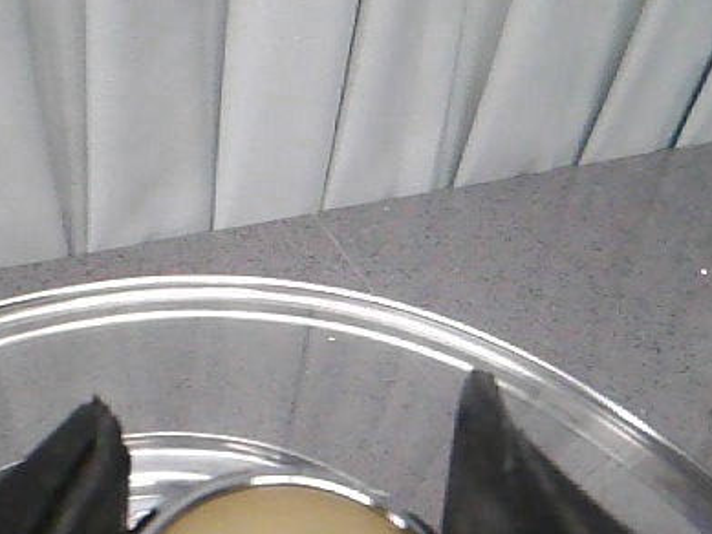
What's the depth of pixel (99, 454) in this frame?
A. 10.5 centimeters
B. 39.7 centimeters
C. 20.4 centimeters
A.
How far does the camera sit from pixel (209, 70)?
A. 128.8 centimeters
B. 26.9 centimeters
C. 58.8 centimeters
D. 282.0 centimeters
C.
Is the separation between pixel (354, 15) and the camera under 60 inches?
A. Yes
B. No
A.
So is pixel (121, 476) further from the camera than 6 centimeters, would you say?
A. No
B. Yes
B.
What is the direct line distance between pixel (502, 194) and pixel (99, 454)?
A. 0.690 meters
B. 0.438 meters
A.
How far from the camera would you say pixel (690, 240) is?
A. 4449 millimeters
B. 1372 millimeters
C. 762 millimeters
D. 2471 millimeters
C.
